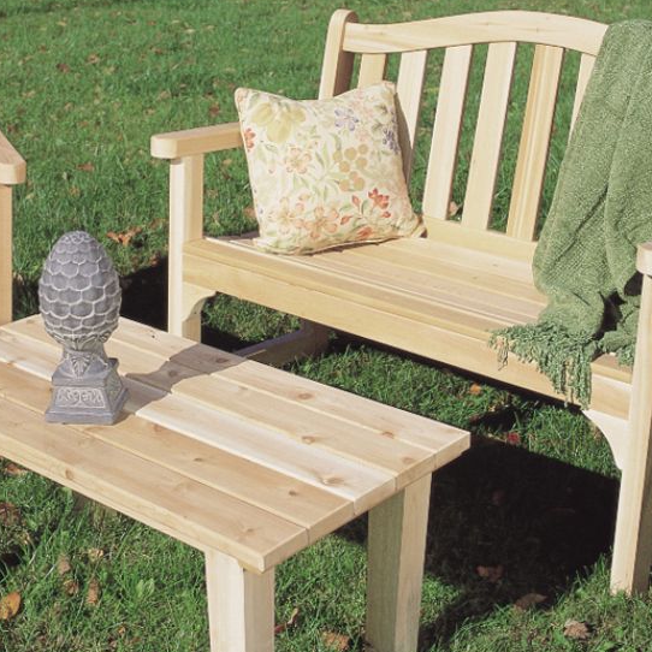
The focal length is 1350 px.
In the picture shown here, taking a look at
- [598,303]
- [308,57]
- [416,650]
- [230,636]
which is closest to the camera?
[230,636]

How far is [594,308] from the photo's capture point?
3253mm

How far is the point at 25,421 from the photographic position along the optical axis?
2589 millimetres

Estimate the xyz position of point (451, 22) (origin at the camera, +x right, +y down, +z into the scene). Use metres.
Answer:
(0.36, -0.88, 3.95)

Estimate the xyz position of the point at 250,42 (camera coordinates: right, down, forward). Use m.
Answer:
(-0.49, -1.83, 8.73)

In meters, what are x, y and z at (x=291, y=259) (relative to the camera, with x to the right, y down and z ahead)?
(-0.10, -0.19, 3.76)

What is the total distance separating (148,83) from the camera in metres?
7.54

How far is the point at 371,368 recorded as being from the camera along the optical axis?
4234 millimetres

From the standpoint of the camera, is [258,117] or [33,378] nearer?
[33,378]

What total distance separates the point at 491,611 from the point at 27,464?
3.69ft

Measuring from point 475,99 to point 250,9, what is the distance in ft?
10.3

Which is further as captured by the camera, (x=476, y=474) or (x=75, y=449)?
(x=476, y=474)

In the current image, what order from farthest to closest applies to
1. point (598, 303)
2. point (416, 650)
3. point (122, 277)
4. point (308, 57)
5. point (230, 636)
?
point (308, 57), point (122, 277), point (598, 303), point (416, 650), point (230, 636)

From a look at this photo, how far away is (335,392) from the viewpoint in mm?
2771

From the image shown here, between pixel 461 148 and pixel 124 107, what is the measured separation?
1.80 meters

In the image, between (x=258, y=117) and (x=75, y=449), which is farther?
(x=258, y=117)

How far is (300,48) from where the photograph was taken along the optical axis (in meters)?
8.62

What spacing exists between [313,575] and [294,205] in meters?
1.14

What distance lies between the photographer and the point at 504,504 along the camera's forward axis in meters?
3.50

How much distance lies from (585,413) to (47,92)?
5091 millimetres

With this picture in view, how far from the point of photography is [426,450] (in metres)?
2.51

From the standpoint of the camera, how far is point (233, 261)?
3.74m

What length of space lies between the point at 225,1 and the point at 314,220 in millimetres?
6873
